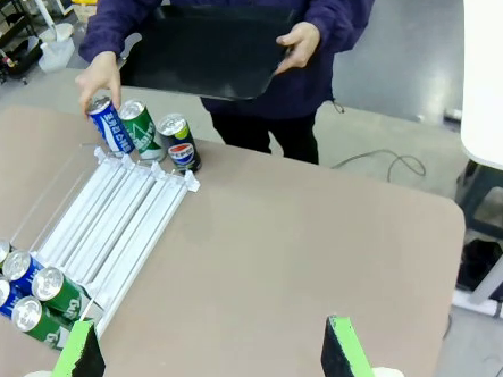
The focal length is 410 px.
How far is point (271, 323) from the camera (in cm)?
58.0
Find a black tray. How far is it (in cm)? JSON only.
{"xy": [214, 51], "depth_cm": 76.1}
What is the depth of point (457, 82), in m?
1.944
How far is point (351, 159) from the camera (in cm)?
180.4
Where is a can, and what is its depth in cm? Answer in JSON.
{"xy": [173, 127], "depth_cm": 69.2}
